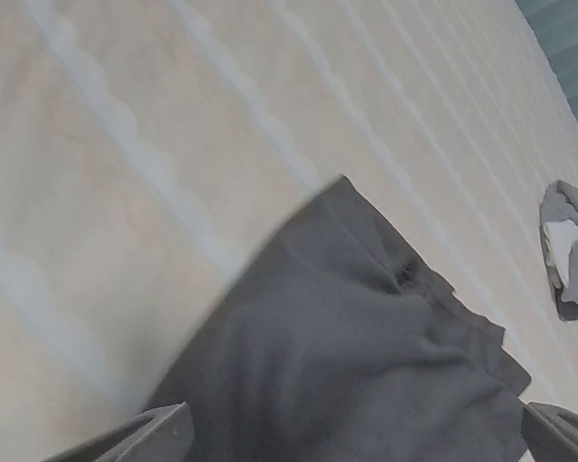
**Question:** I need to know which is nearer the camera, pixel 137,358 or pixel 289,370.
**Answer:** Pixel 137,358

**Question:** Which one is farther, camera-wise: pixel 426,301 or pixel 87,35?
**Answer:** Pixel 426,301

**Question:** What's the z-distance of pixel 248,424 from the camera?
**Answer:** About 15.2cm

**Question:** How far does the camera sit from pixel 169,338?
**Answer:** About 15.2cm

**Question:** distance camera pixel 549,418
**Answer:** About 7.0cm

